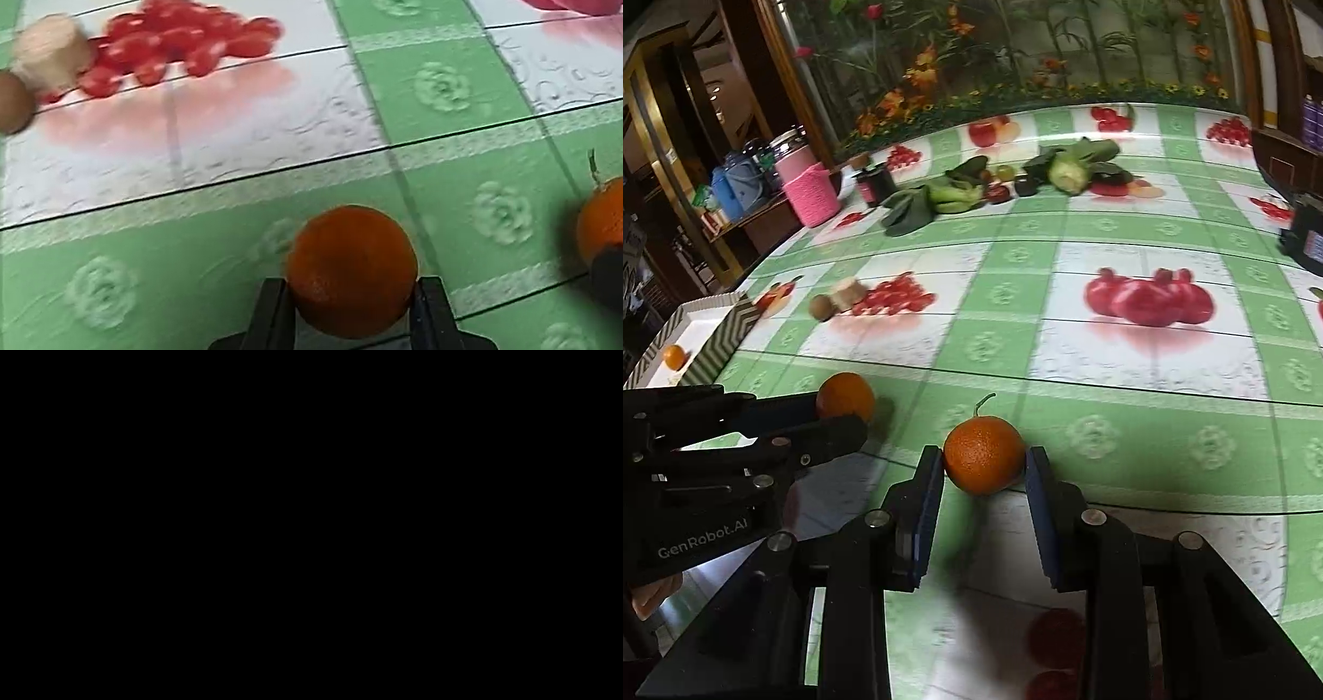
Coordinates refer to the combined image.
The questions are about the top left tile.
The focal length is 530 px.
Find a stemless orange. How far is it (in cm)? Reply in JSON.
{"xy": [351, 270], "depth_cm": 11.1}
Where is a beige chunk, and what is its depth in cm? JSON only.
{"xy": [53, 49], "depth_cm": 16.6}
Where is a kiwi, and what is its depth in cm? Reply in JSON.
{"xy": [5, 100], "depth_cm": 15.7}
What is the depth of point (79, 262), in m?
0.145
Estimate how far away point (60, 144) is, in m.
0.167
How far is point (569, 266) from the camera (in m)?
0.154
